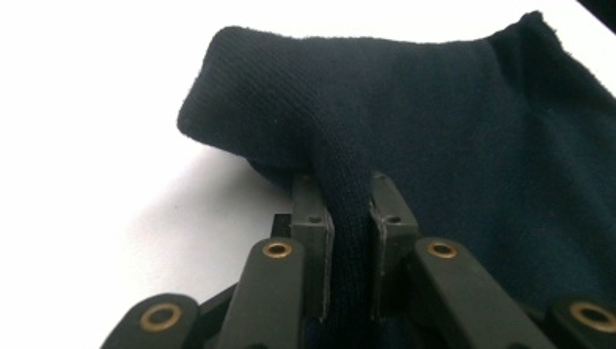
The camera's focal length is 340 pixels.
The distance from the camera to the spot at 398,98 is 0.154 meters.
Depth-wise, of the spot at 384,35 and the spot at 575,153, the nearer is the spot at 575,153.
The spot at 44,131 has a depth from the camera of 0.126 meters.
